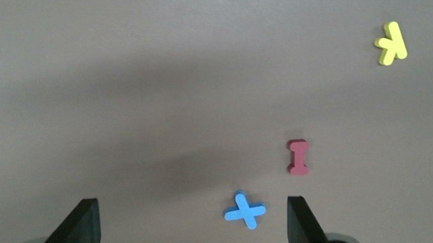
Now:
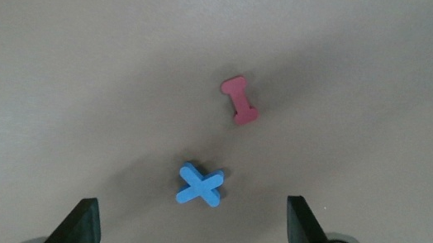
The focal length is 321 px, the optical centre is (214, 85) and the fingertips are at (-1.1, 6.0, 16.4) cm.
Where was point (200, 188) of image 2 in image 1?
[246, 213]
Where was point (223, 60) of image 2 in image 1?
[295, 125]
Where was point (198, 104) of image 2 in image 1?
[266, 150]
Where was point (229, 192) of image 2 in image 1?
[265, 221]
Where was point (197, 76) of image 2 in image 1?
[273, 130]
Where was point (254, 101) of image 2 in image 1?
[309, 162]
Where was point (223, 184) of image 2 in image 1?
[263, 214]
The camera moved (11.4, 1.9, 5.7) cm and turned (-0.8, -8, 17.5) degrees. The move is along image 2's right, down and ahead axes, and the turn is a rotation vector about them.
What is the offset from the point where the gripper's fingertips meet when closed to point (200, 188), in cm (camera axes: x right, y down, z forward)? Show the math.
In image 1: (246, 213)
Lens distortion: small
With the camera's turn undone = (246, 213) rotated by (0.8, 8, -17.5) degrees = (329, 189)
Parallax in x = 329 - 200 = 129 px
Pixels from centre = 329 - 214 = 115 px
Depth = (focal length * move right - pixels from centre * move ahead) / parallax = (321 * 11.4 - 115 * 5.7) / 129 = (3659.4 - 655.5) / 129 = 3003.9 / 129 = 23.3 cm
Right of the camera = (x - centre x) * depth / focal length = (200 - 214) * 23.3 / 321 = -1.0 cm
Down from the camera = (y - centre y) * depth / focal length = (188 - 85) * 23.3 / 321 = 7.5 cm
Offset = (right, down, depth) - fingertips = (-1.0, 7.5, 23.3) - (-1.1, 6.0, 16.4) = (0.1, 1.5, 6.9) cm
Between the fingers? no
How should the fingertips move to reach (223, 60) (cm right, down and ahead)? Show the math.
In image 1: (295, 125)
Lens distortion: small
With the camera's turn undone = (295, 125) rotated by (0.8, 8, -17.5) degrees = (352, 88)
Parallax in x = 352 - 223 = 129 px
Pixels from centre = 352 - 214 = 138 px
Depth = (focal length * move right - pixels from centre * move ahead) / parallax = (321 * 11.4 - 138 * 5.7) / 129 = (3659.4 - 786.6) / 129 = 2872.8 / 129 = 22.3 cm
Right of the camera = (x - centre x) * depth / focal length = (223 - 214) * 22.3 / 321 = 0.6 cm
Down from the camera = (y - centre y) * depth / focal length = (60 - 85) * 22.3 / 321 = -1.7 cm
Offset = (right, down, depth) - fingertips = (0.6, -1.7, 22.3) - (-1.1, 6.0, 16.4) = (1.7, -7.7, 5.9) cm
Between the fingers? no
